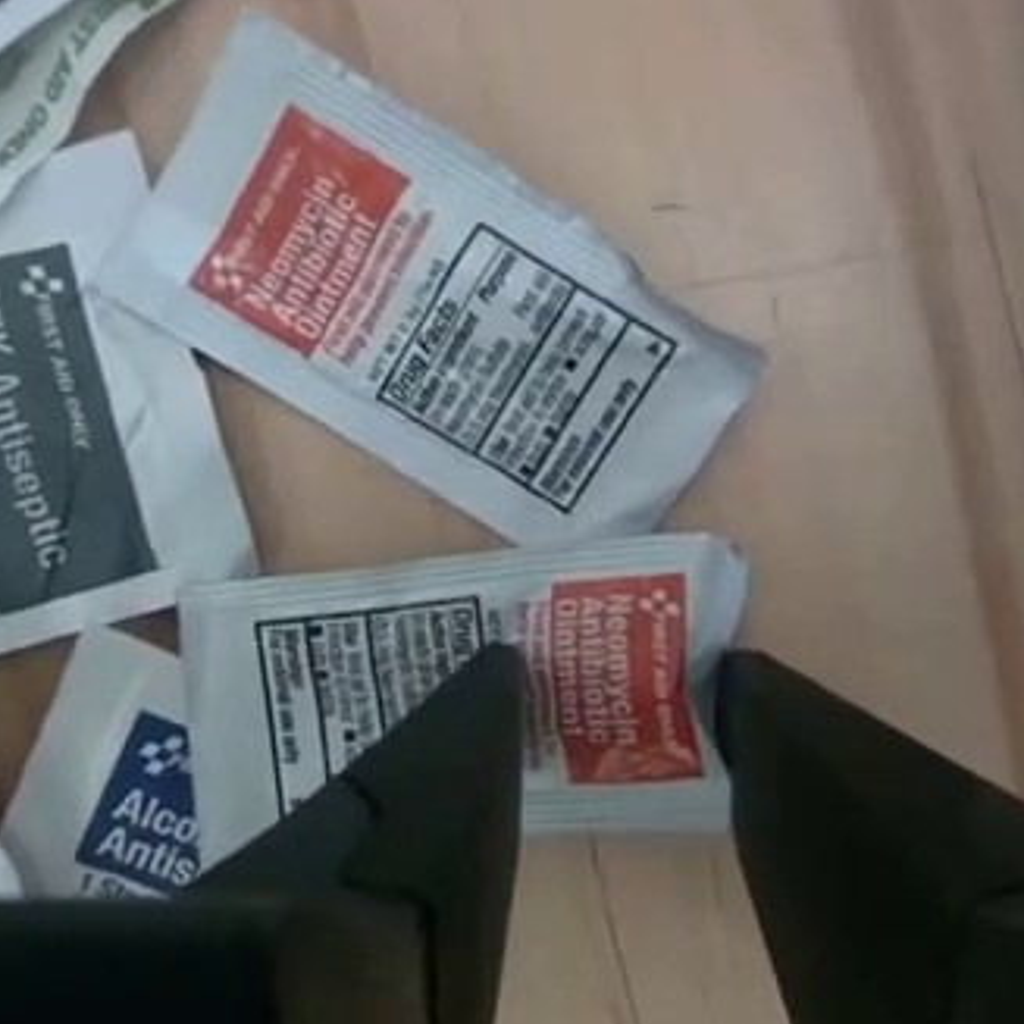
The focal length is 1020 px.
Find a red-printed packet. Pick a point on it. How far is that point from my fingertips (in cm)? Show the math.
Where the fingertips would meet: pixel (622, 687), depth ~ 10.9 cm
Red-printed packet: pixel (342, 255), depth ~ 10.5 cm
Ahead = object depth - fingertip depth = 10.5 - 10.9 = -0.4 cm
Right of the fingertips ~ -2.9 cm
Down from the fingertips ~ -4.5 cm
Total distance = sqrt(ahead**2 + right**2 + down**2) = sqrt((-0.4)**2 + (-2.9)**2 + (-4.5)**2) = 5.4 cm
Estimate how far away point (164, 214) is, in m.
0.105
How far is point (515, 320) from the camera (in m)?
0.104
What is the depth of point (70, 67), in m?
0.105
